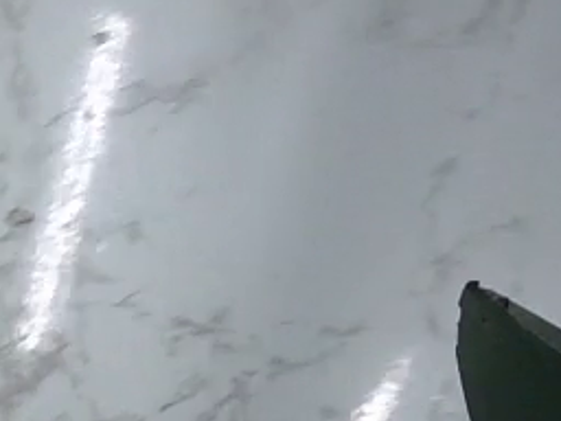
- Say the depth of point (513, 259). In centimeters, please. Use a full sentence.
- The z-distance from the camera to point (513, 259) is 31.4 cm.
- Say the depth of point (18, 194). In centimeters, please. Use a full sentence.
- The z-distance from the camera to point (18, 194) is 34.8 cm.
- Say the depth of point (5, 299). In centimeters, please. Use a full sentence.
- The z-distance from the camera to point (5, 299) is 35.7 cm.
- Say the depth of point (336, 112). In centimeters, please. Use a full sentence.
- The z-distance from the camera to point (336, 112) is 31.7 cm.
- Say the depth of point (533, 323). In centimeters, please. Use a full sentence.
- The z-distance from the camera to point (533, 323) is 12.9 cm.
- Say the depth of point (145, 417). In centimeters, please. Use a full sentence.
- The z-distance from the camera to point (145, 417) is 35.3 cm.
